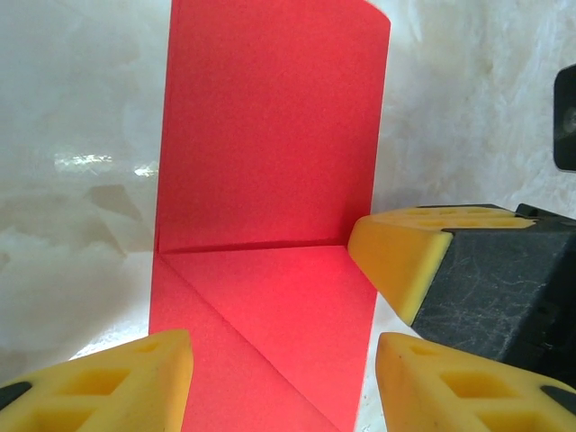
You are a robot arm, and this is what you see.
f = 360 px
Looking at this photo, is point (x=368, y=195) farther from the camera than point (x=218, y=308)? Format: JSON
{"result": true}

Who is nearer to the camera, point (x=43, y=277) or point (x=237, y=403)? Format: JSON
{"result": "point (x=43, y=277)"}

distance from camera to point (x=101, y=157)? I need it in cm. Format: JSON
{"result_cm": 9.3}

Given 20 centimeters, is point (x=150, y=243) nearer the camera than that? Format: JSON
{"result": true}

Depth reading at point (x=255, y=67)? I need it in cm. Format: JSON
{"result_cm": 11.7}

